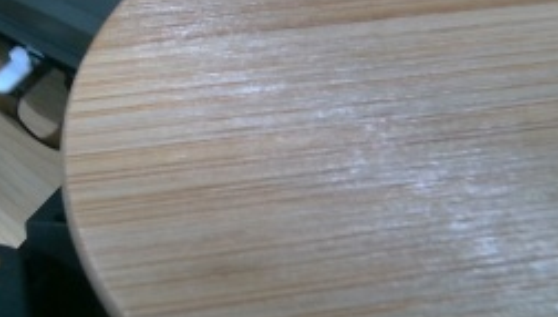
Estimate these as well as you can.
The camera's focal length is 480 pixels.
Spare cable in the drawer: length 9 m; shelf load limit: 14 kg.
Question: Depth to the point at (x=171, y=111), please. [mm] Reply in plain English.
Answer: The point at (x=171, y=111) lies at roughly 67 millimetres from the camera.

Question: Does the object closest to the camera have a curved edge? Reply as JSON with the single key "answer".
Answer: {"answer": "yes"}

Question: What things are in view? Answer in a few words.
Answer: Wood-grain surface, dark objects, small white object

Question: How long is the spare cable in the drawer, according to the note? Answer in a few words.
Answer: 9 m

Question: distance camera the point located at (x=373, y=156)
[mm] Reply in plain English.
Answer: Looking through the camera, the point located at (x=373, y=156) is about 66 millimetres away.

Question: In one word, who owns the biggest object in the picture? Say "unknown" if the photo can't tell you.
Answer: Unknown

